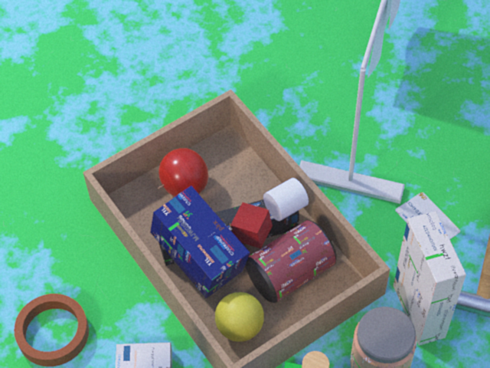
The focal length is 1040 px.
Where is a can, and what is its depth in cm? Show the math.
Position in the image: (291, 261)
Endpoints: (253, 285), (328, 236)
Size in the image = sqrt((328 - 253)^2 + (285 - 236)^2) = 90 px
Actual size ≈ 12.5 cm
Distance = focal length * actual size / size in the image = 1040 * 12.5 / 90 = 144.4 cm
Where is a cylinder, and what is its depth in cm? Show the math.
Position in the image: (285, 199)
Endpoints: (268, 209), (304, 188)
Size in the image = sqrt((304 - 268)^2 + (209 - 188)^2) = 42 px
Actual size ≈ 5.9 cm
Distance = focal length * actual size / size in the image = 1040 * 5.9 / 42 = 146.1 cm
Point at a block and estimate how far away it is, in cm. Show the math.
Position in the image: (252, 225)
Endpoints: (242, 242), (260, 208)
Size in the image = sqrt((260 - 242)^2 + (242 - 208)^2) = 38 px
Actual size ≈ 5.4 cm
Distance = focal length * actual size / size in the image = 1040 * 5.4 / 38 = 147.8 cm
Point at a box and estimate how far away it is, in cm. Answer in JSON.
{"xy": [428, 277], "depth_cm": 130.3}
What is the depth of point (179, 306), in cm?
140.2
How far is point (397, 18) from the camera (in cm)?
175.6
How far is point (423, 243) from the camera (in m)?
1.31
